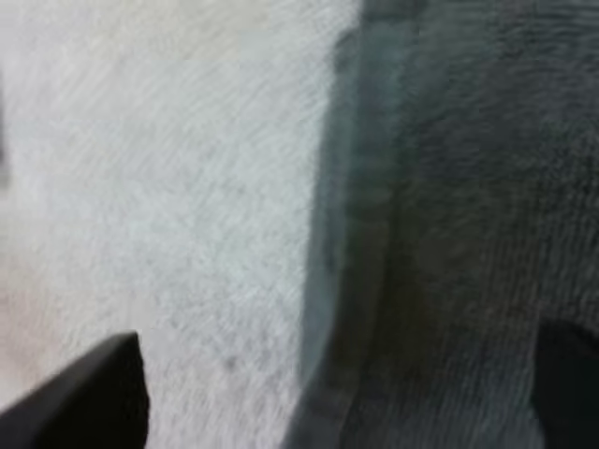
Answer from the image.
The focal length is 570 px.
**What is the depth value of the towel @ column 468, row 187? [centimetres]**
14.9

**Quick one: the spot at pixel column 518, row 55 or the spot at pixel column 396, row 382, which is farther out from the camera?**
spot at pixel column 396, row 382

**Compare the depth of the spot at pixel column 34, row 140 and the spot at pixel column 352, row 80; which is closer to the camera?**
spot at pixel column 352, row 80

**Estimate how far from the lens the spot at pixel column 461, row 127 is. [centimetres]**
14.7

